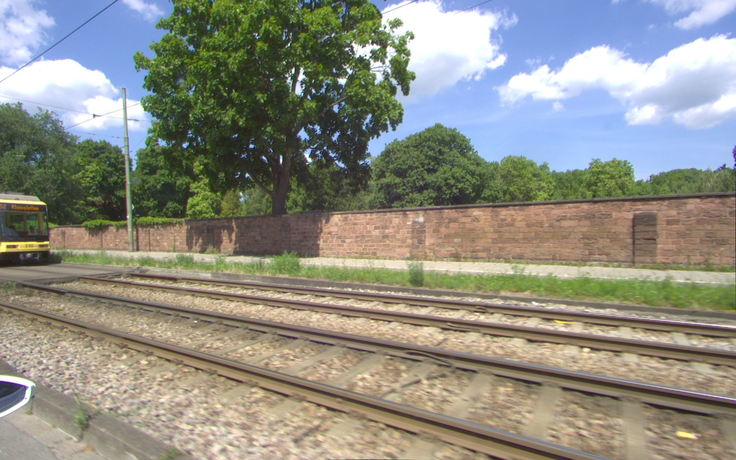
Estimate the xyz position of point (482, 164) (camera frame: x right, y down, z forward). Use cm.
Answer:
(1729, -1060, 5705)

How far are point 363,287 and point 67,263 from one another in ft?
53.9

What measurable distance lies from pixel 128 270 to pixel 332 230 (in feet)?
27.1

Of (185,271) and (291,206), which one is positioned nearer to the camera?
(185,271)

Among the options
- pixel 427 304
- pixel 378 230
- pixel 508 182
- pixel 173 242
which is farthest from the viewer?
pixel 508 182

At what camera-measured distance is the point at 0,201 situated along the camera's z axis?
1679cm

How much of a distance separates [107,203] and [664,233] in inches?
3674

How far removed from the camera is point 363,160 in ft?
70.2

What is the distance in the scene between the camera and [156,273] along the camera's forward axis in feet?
47.0

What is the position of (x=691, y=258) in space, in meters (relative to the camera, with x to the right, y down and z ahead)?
(9.16, 0.59, 10.66)

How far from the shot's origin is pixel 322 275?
10628mm

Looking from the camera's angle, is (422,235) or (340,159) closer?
(422,235)

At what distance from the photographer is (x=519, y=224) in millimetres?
13081

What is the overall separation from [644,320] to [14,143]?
216 ft

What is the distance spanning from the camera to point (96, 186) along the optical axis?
231 feet

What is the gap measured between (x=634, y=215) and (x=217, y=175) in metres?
18.6

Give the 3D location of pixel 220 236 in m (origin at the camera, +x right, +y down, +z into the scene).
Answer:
(-8.57, -0.03, 21.79)

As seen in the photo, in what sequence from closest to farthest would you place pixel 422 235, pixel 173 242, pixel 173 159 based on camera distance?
pixel 422 235 < pixel 173 159 < pixel 173 242

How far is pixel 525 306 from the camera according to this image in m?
7.24

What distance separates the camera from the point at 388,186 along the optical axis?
5754 cm

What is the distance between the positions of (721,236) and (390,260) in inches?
402

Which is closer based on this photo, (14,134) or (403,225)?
(403,225)

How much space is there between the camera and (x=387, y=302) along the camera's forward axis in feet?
27.1
